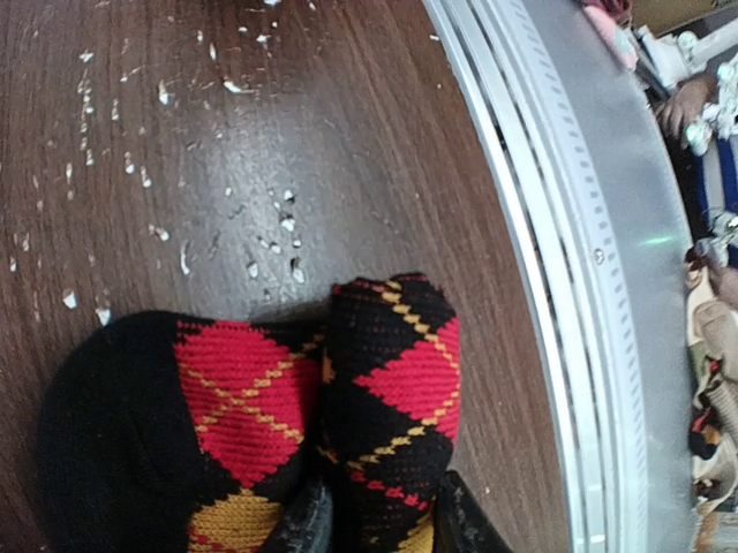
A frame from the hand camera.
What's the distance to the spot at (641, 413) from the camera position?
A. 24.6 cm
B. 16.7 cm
A. 24.6 cm

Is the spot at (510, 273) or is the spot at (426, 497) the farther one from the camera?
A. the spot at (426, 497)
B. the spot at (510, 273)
B. the spot at (510, 273)

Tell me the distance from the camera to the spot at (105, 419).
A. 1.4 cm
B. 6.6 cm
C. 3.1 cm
B. 6.6 cm

